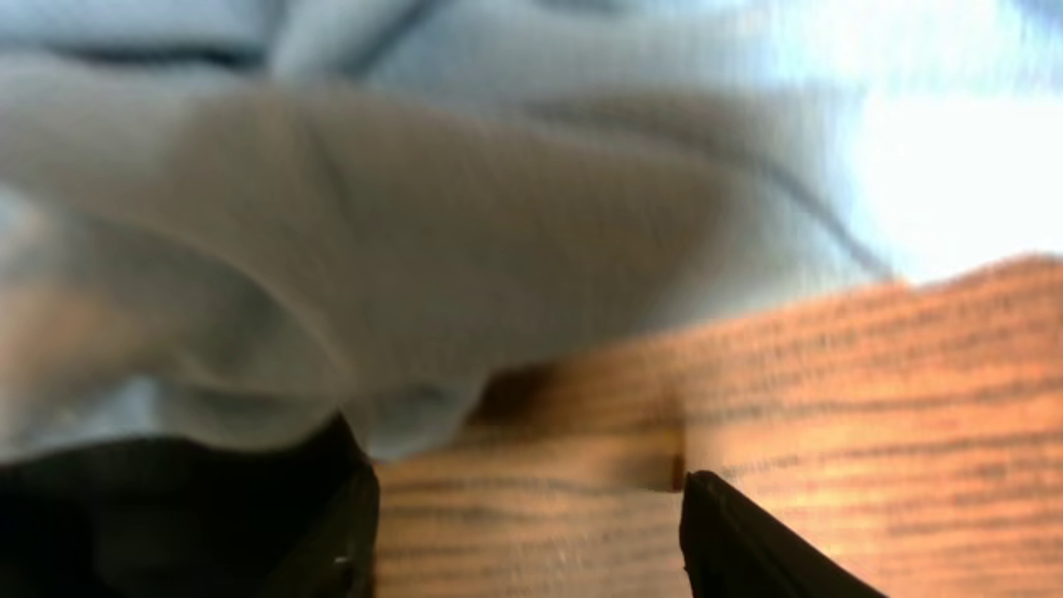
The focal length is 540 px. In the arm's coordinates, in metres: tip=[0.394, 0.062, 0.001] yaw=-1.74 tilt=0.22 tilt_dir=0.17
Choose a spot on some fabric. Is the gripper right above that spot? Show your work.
Fabric: pixel (489, 185)
Going straight down, the gripper lands at: (531, 466)
Offset right in the image ≈ -0.007 m
Offset up in the image ≈ 0.053 m
Image right, in the arm's axes = (cos(yaw), sin(yaw)) = (cos(-1.74), sin(-1.74)) = (-0.168, -0.986)
Image up, in the arm's axes = (-sin(yaw), cos(yaw)) = (0.986, -0.168)
Move = offset right × image right + offset up × image up = -0.007 × (-0.168, -0.986) + 0.053 × (0.986, -0.168) = (0.053, -0.002) m
New position = tip + move = (0.394, 0.062) + (0.053, -0.002) = (0.447, 0.060) m
Distance to move = √(0.053² + (-0.002)²) = 0.053 m
Lined up (within 0.02 m)? 0.053 ≥ 0.02, so no
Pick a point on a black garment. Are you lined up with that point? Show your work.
Black garment: pixel (145, 517)
Going straight down, the gripper lands at: (531, 466)
Offset right in the image ≈ -0.072 m
Offset up in the image ≈ -0.009 m
Image right, in the arm's axes = (cos(yaw), sin(yaw)) = (cos(-1.74), sin(-1.74)) = (-0.168, -0.986)
Image up, in the arm's axes = (-sin(yaw), cos(yaw)) = (0.986, -0.168)
Move = offset right × image right + offset up × image up = -0.072 × (-0.168, -0.986) + (-0.009) × (0.986, -0.168) = (0.003, 0.073) m
New position = tip + move = (0.394, 0.062) + (0.003, 0.073) = (0.397, 0.135) m
Distance to move = √(0.003² + 0.073²) = 0.073 m
Lined up (within 0.02 m)? 0.073 ≥ 0.02, so no
